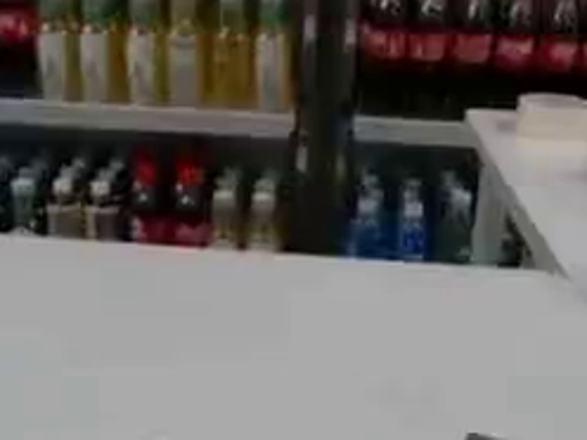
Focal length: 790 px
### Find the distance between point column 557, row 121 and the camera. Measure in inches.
approx. 40.1 inches

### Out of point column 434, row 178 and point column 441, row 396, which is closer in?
point column 441, row 396

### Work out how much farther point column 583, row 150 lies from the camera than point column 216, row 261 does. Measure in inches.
approx. 15.5 inches

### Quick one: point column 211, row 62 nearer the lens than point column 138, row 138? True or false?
true

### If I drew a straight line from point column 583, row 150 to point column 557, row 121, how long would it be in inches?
approx. 2.2 inches

